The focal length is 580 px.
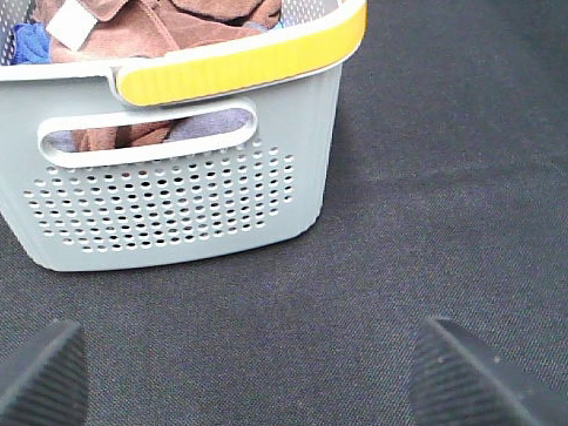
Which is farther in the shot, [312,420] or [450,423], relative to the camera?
[312,420]

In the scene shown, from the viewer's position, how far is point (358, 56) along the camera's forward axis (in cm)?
60.2

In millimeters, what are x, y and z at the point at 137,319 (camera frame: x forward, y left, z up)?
(405, 103, -76)

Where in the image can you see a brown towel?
[150, 6]

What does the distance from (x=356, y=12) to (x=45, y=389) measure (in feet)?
0.861

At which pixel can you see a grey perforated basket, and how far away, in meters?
(169,204), 0.375 meters

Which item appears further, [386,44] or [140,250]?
[386,44]

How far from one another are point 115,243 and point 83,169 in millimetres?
78

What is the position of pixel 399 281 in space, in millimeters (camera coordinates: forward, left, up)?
(430, -84, -50)

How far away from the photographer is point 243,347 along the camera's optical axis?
1.290 ft

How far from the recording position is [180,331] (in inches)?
15.77

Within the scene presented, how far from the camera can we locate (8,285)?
42.1 cm

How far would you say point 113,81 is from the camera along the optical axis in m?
0.277

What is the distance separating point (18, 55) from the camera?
1.603 feet

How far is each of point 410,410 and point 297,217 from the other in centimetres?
14.9

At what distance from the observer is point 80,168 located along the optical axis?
0.333m

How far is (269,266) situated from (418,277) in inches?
4.30

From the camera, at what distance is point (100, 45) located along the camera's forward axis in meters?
0.445

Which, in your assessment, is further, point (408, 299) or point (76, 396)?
point (408, 299)
